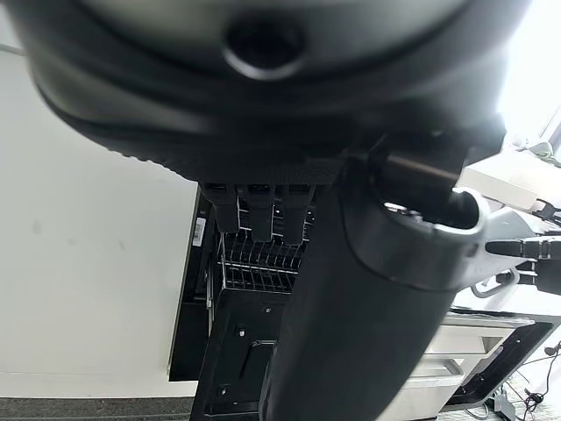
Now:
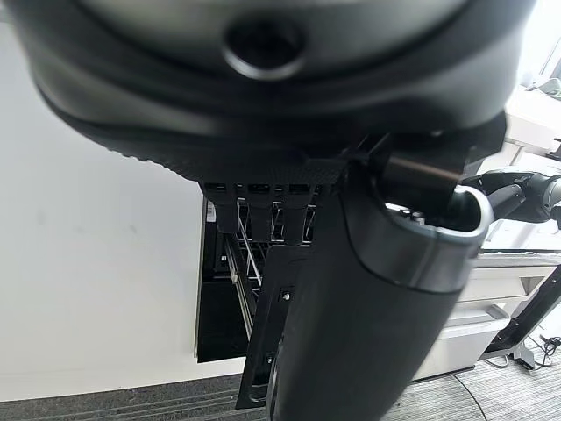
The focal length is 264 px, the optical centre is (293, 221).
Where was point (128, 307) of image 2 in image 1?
[108, 317]
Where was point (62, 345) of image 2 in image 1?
[40, 347]
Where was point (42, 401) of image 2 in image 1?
[12, 401]
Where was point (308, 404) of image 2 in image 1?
on the gripper
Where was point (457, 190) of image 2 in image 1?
on the gripper
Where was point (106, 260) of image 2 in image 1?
[93, 271]
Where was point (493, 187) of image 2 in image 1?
hidden
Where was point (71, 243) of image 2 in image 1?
[63, 251]
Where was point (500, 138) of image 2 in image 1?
on the gripper
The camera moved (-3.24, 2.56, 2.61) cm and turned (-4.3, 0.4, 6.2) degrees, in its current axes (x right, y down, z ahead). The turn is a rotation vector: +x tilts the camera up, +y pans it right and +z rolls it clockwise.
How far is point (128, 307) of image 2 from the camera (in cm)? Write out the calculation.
In image 1: (108, 317)
Lens distortion: small
Corrected for the turn = (108, 317) rotated by (4.3, -0.4, -6.2) degrees = (120, 314)
Parallax in x = 120 − 128 = -8 px, too small to triangulate
Depth by eye ≈ 55.4 cm
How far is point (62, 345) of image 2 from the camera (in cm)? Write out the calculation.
In image 1: (40, 347)
Lens distortion: small
Corrected for the turn = (40, 347) rotated by (4.3, -0.4, -6.2) degrees = (59, 350)
Parallax in y = 350 − 345 = 5 px, too small to triangulate
Depth by eye ≈ 56.1 cm
